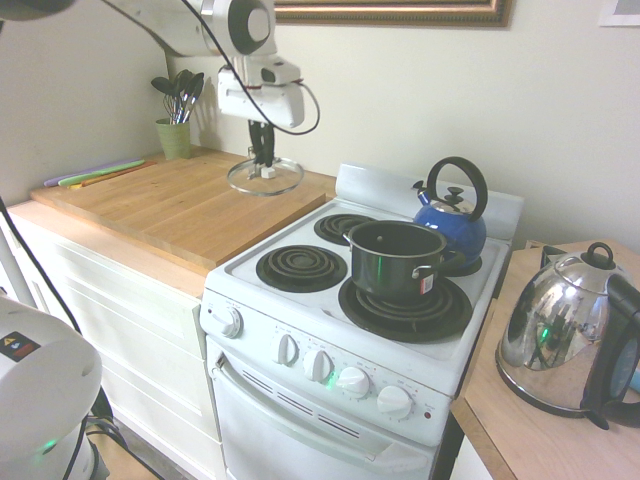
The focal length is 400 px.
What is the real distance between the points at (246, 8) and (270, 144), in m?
0.271
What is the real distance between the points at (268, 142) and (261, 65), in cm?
15.6
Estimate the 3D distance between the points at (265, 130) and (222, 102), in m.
0.115
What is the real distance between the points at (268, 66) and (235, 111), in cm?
14.1
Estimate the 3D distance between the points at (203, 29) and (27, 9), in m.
0.370
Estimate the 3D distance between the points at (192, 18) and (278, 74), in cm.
15.7
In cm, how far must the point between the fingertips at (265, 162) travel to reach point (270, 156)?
2.0
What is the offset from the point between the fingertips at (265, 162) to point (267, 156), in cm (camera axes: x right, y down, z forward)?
0.7, -0.9, -2.0
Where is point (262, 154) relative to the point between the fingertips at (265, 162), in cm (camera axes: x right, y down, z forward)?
-0.3, -1.2, -2.2
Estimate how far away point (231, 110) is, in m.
0.808
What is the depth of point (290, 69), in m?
0.708
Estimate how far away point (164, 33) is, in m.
0.614
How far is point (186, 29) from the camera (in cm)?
60.7
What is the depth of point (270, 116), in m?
0.754
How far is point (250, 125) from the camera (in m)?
0.807
